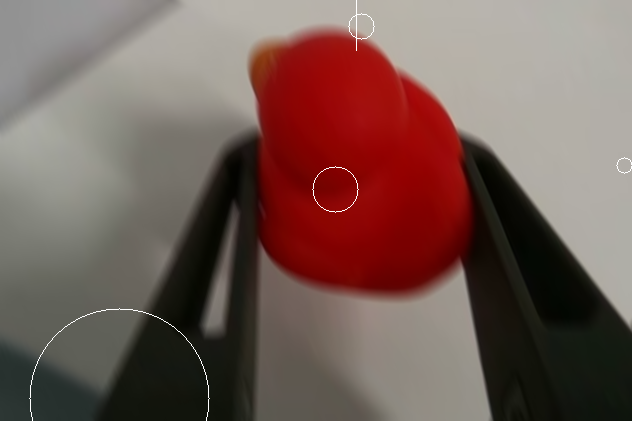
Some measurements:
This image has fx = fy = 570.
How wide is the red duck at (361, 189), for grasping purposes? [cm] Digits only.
3.8
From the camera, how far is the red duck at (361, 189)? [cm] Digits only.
9.8
